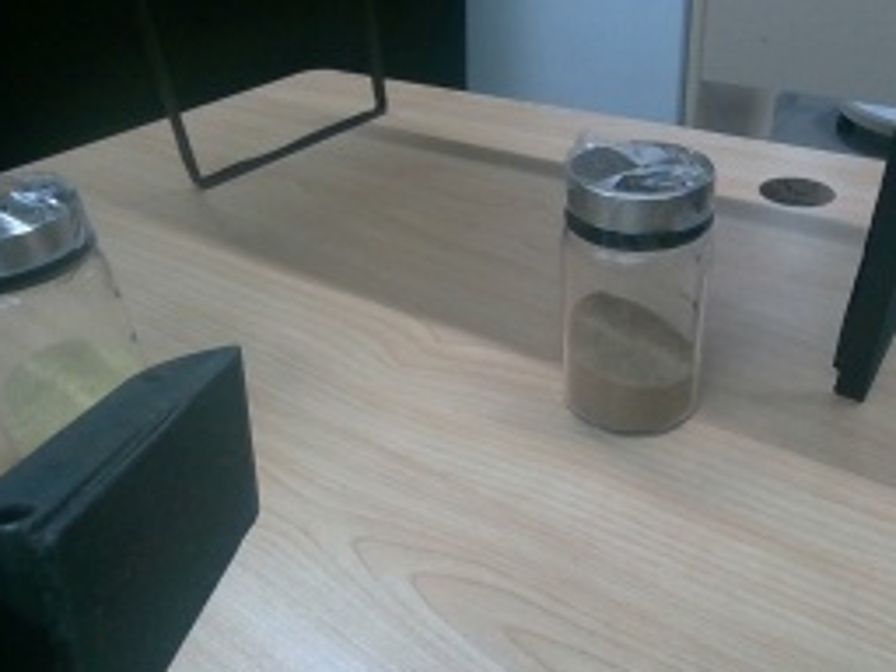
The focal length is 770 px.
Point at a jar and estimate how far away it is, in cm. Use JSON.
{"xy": [638, 197], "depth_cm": 28.8}
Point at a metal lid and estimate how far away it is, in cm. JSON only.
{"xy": [1, 232], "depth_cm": 27.6}
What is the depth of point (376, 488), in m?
0.314
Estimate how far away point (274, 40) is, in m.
1.100
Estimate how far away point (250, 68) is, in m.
1.076
